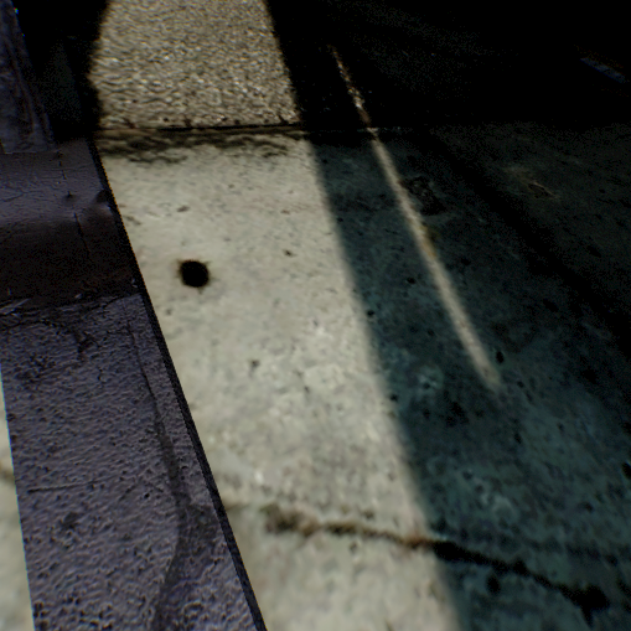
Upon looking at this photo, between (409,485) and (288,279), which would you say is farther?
(288,279)

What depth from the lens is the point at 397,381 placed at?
1.75 metres

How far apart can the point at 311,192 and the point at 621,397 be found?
204 centimetres

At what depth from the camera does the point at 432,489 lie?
4.91 feet

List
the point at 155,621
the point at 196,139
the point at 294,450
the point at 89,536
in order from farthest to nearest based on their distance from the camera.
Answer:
the point at 196,139 → the point at 294,450 → the point at 89,536 → the point at 155,621

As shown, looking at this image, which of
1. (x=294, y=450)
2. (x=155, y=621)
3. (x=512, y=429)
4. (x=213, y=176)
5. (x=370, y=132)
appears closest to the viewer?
(x=155, y=621)

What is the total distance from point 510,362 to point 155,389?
1630 millimetres

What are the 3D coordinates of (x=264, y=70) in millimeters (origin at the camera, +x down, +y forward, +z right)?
(-1993, 3228, -403)

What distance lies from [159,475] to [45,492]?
0.31 metres

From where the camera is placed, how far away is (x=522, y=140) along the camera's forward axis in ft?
11.8

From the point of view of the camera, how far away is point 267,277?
6.38 ft

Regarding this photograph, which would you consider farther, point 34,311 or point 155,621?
point 34,311

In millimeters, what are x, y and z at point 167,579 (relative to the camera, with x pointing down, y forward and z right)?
(741, 1147, -411)

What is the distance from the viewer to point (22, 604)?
3.61 feet

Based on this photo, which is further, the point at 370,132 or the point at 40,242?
the point at 370,132

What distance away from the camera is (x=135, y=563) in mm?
1155

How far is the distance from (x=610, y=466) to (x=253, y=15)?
4.59 metres

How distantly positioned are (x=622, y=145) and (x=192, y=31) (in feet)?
14.6

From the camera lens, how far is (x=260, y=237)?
209 cm

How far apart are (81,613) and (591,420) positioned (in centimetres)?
211

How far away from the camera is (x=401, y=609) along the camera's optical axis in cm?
125

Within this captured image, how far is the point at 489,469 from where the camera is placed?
62.6 inches

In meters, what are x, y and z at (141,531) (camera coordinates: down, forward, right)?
(0.63, 1.20, -0.51)
